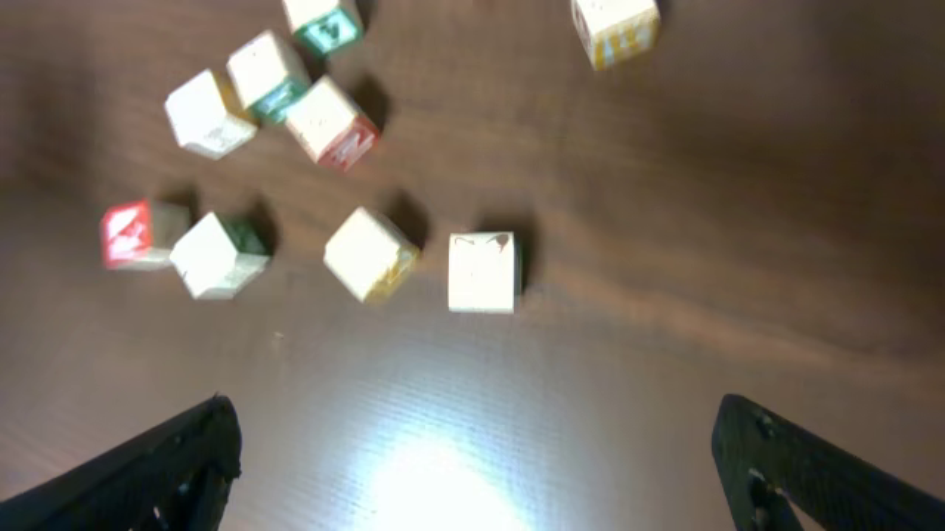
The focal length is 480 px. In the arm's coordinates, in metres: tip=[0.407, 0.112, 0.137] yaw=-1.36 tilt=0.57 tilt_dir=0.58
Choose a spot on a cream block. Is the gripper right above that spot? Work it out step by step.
Cream block: pixel (211, 123)
Spot straight below the gripper: (535, 362)
Error right in the image ~ -0.171 m
Error up in the image ~ 0.124 m
Image right, in the arm's axes = (cos(yaw), sin(yaw)) = (cos(-1.36), sin(-1.36)) = (0.209, -0.978)
Image up, in the arm's axes = (-sin(yaw), cos(yaw)) = (0.978, 0.209)
Move = error right * image right + error up * image up = -0.171 * (0.209, -0.978) + 0.124 * (0.978, 0.209) = (0.086, 0.193) m
Target = tip + move = (0.407, 0.112) + (0.086, 0.193) = (0.493, 0.305) m
Length of the move = sqrt(0.086**2 + 0.193**2) = 0.211 m
Lined up (within 0.02 m)? 0.211 >= 0.02, so no
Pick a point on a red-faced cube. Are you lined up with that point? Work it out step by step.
Red-faced cube: pixel (145, 226)
Spot straight below the gripper: (535, 362)
Error right in the image ~ -0.212 m
Error up in the image ~ 0.070 m
Image right, in the arm's axes = (cos(yaw), sin(yaw)) = (cos(-1.36), sin(-1.36)) = (0.209, -0.978)
Image up, in the arm's axes = (-sin(yaw), cos(yaw)) = (0.978, 0.209)
Move = error right * image right + error up * image up = -0.212 * (0.209, -0.978) + 0.070 * (0.978, 0.209) = (0.024, 0.222) m
Target = tip + move = (0.407, 0.112) + (0.024, 0.222) = (0.431, 0.334) m
Length of the move = sqrt(0.024**2 + 0.222**2) = 0.223 m
Lined up (within 0.02 m)? 0.223 >= 0.02, so no
